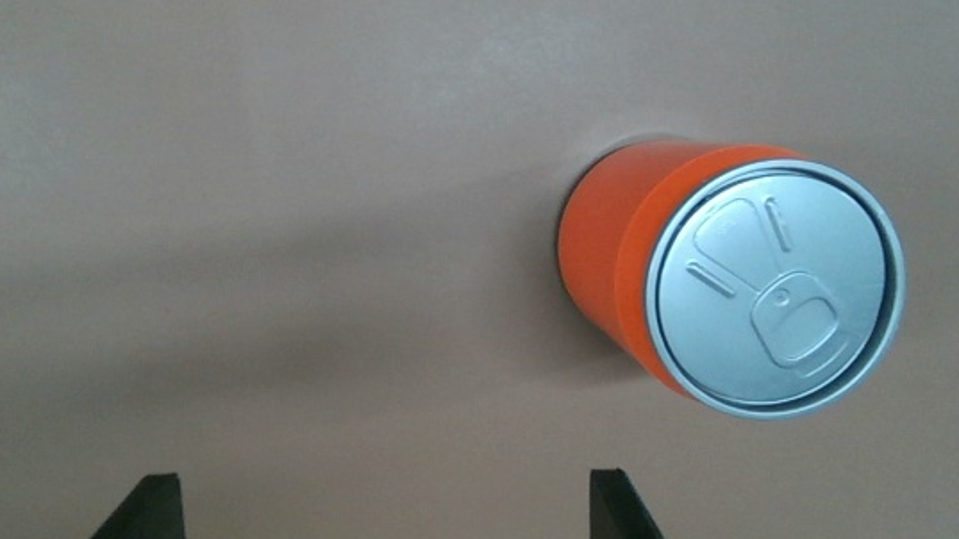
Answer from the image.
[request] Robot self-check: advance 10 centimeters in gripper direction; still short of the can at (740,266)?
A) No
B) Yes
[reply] B
